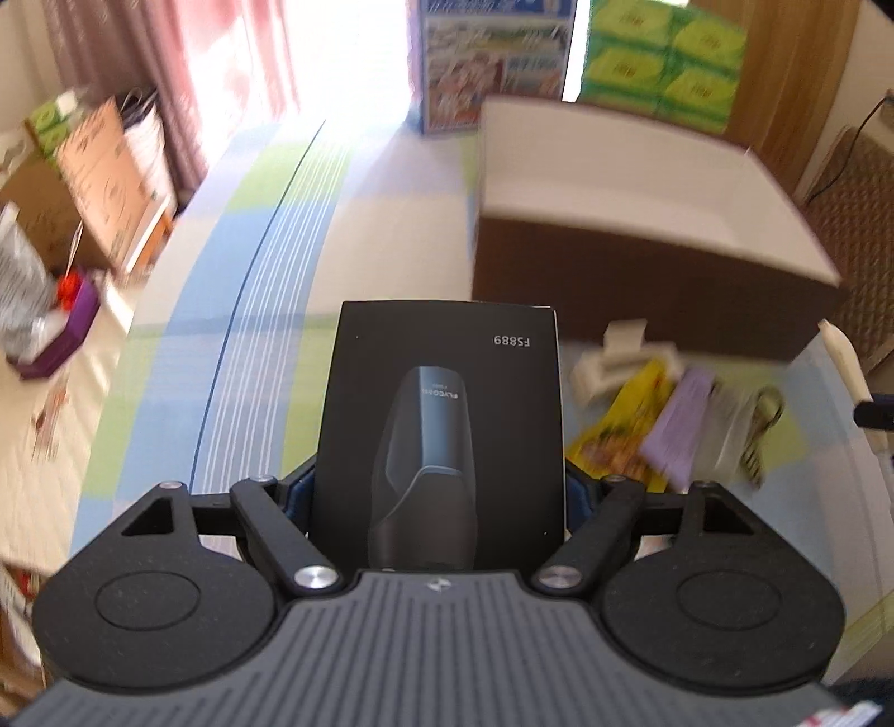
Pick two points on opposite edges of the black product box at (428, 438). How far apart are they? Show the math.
Actual size ≈ 7.6 cm
Edges: (320, 439), (562, 437)
Apparent size = √((562 − 320)² + (439 − 437)²) = 242 px
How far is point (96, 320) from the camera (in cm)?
71.7
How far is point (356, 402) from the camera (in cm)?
13.1
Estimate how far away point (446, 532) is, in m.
0.102
